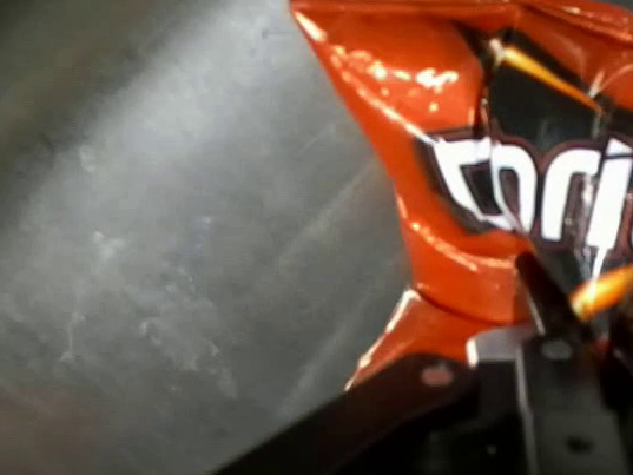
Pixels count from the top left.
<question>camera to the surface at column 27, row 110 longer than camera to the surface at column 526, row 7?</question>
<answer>yes</answer>
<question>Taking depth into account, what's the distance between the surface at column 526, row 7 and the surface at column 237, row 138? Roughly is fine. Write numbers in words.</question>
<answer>twelve centimetres</answer>
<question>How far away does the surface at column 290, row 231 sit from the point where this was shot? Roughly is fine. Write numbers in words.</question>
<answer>twenty-five centimetres</answer>
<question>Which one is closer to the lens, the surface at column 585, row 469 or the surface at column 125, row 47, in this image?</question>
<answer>the surface at column 585, row 469</answer>
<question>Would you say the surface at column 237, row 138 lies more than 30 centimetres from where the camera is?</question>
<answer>no</answer>
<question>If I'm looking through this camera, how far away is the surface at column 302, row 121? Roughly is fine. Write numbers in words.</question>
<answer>twenty-four centimetres</answer>
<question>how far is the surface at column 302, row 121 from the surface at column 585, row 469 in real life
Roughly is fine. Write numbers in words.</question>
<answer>seventeen centimetres</answer>
